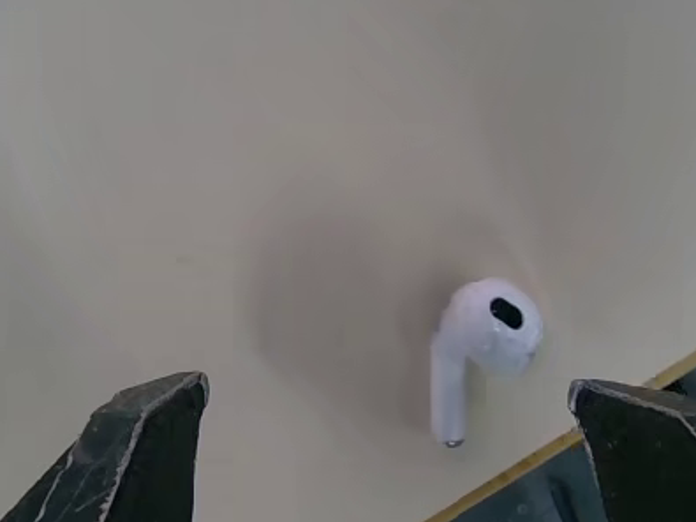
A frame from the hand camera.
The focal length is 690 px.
Please report the distance between the lens and the point at 693,499. The camera depth at the point at 693,499 is 7.1 centimetres.
distance camera the point at 76,498 The point at 76,498 appears at a camera distance of 6.5 centimetres.
distance from camera to the point at 87,475? By my estimate, the point at 87,475 is 6.8 centimetres from the camera.
Along the viewing direction, how far away is the point at 50,471? The point at 50,471 lies at roughly 6.9 centimetres from the camera.
What's the camera depth reading for the point at 155,480? The point at 155,480 is at a depth of 7.5 centimetres.
For this image, determine the depth of the point at 59,469. Relative to the camera, the point at 59,469 sits at a depth of 6.9 centimetres.
Estimate the distance between the camera and the point at 99,431. The distance between the lens and the point at 99,431 is 7.5 centimetres.
